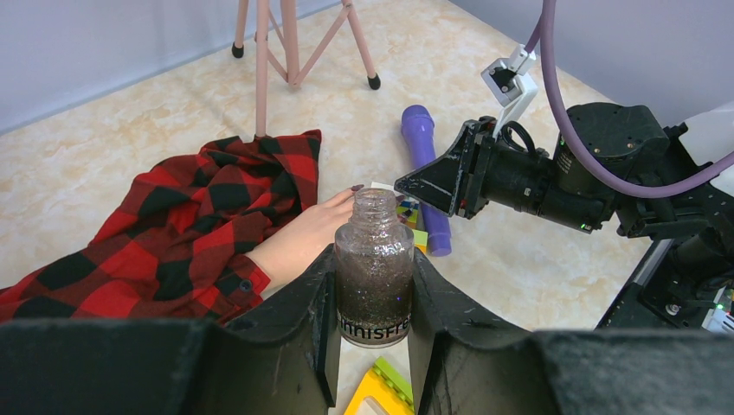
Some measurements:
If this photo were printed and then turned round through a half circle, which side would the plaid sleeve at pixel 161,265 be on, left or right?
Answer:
right
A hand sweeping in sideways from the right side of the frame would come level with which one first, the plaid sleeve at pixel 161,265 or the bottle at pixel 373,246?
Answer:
the bottle
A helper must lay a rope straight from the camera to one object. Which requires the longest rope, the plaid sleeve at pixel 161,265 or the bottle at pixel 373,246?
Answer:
the plaid sleeve
